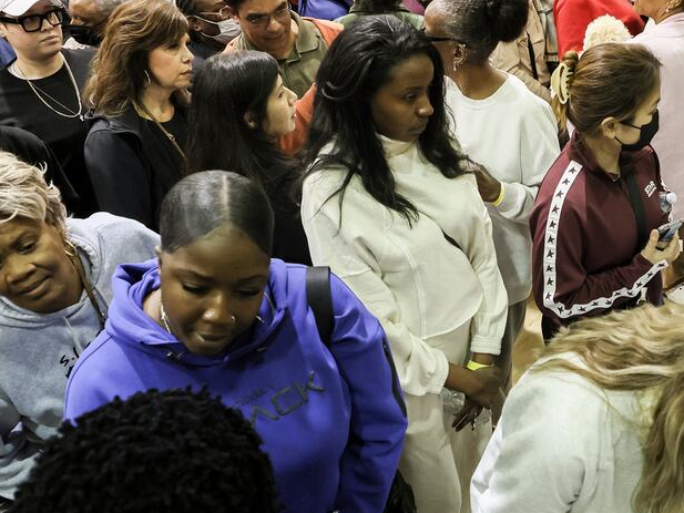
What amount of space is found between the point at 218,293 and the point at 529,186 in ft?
4.90

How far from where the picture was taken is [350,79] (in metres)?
1.97

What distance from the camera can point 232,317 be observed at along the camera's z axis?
1.48 meters

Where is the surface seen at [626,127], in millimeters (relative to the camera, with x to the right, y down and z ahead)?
(796, -357, 2013)

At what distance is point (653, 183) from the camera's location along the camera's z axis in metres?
2.24

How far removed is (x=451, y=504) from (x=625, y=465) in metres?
0.97

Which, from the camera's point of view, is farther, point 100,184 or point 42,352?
point 100,184

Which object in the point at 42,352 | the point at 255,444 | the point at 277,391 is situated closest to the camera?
the point at 255,444

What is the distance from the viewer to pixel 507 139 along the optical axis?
8.43ft

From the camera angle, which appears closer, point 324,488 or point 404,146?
point 324,488

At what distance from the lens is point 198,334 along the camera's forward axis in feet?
4.87

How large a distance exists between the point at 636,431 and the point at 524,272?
1.48 metres

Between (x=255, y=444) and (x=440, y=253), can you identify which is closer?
(x=255, y=444)

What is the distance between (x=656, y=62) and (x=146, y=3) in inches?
63.3

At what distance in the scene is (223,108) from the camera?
229 centimetres

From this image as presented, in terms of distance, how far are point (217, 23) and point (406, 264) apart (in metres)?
1.82

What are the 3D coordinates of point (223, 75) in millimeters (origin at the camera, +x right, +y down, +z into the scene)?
(-313, -513, 2286)

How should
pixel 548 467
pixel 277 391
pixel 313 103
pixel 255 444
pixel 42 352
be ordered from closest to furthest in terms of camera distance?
pixel 255 444 < pixel 548 467 < pixel 277 391 < pixel 42 352 < pixel 313 103

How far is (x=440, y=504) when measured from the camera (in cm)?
223

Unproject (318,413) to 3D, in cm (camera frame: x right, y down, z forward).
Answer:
(-3, 33, 163)

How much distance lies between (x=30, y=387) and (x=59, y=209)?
16.3 inches

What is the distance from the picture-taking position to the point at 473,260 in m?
2.24

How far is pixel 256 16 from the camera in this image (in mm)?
2961
